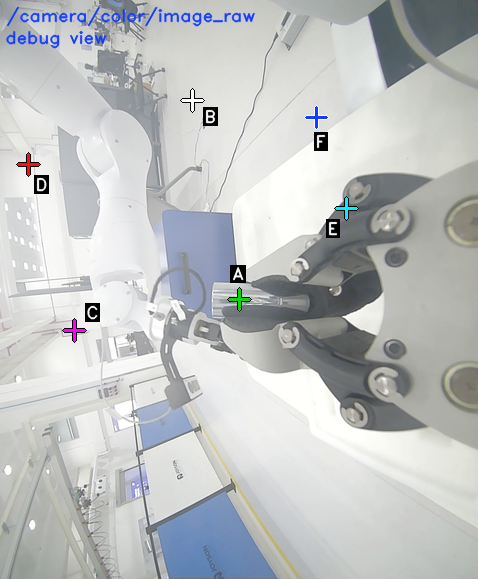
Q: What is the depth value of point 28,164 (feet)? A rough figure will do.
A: approx. 18 ft
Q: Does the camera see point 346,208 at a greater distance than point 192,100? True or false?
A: false
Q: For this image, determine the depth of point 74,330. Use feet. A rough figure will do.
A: approx. 21 ft
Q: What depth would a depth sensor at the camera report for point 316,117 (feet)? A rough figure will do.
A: approx. 3 ft
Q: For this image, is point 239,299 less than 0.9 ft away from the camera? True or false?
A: true
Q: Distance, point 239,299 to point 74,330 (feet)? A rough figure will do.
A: approx. 27 ft
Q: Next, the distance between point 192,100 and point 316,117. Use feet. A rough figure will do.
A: approx. 7 ft
